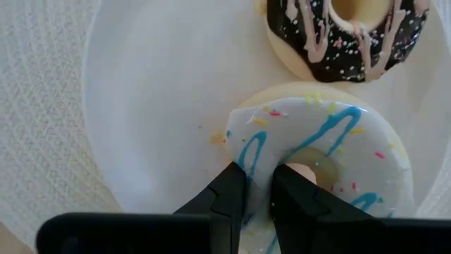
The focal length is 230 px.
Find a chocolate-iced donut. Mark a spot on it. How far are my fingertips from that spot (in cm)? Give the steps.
Where the fingertips would meet: pixel (248, 169), depth ≈ 11.0 cm
Chocolate-iced donut: pixel (346, 35), depth ≈ 10.7 cm
Ahead = object depth − fingertip depth = 10.7 − 11.0 = -0.3 cm
Right of the fingertips ≈ 4.6 cm
Down from the fingertips ≈ -6.3 cm
Straight-line distance = √(ahead² + right² + down²) = √((-0.3)² + 4.6² + (-6.3)²) = 7.8 cm
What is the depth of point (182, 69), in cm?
11.6
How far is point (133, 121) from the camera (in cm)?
10.9
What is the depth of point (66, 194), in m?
0.113
